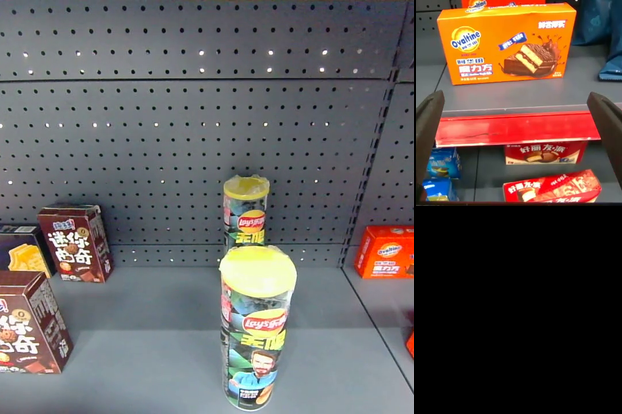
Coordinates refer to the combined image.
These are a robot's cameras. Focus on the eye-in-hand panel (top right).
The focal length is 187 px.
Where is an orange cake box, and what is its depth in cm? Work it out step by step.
Location: (505, 43)
Edges: (443, 47), (570, 39)
Apparent span = √((570 - 443)² + (47 - 39)²) = 127 px
Real span ≈ 17.7 cm
Distance from the camera = focal length · real span / apparent span = 187 · 17.7 / 127 = 26.1 cm
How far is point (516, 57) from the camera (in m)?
0.273
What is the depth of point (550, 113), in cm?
25.0
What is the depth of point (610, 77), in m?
0.281
